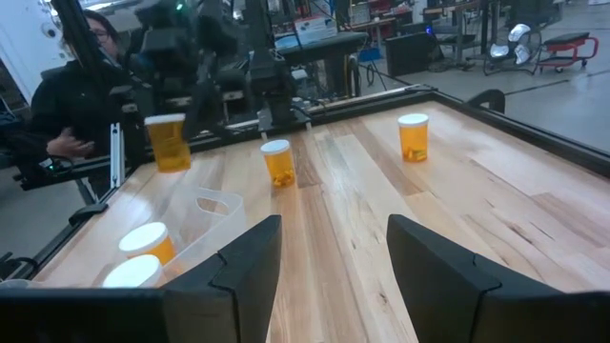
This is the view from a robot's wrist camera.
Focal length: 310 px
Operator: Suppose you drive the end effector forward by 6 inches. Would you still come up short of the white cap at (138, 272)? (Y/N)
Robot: N
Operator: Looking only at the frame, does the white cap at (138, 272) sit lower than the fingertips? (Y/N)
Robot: Y
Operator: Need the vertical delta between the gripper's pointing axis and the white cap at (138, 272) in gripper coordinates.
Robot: Down: 4.3 inches
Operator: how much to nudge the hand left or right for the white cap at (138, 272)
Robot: Left: 5.9 inches
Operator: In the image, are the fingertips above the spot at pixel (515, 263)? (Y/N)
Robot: Y
